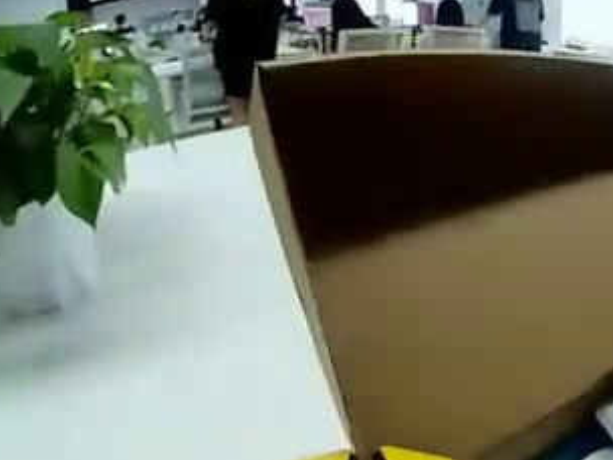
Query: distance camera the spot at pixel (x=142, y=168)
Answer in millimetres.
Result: ~798 millimetres
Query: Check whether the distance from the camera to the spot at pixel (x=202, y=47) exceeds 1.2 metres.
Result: yes
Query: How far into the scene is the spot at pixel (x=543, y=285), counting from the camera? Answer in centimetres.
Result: ~18.1 centimetres
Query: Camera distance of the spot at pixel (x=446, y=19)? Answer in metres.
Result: ~3.066 metres
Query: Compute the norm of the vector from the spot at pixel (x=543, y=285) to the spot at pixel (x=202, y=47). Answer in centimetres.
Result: ~301.9 centimetres
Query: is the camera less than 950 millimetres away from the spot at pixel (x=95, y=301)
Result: yes
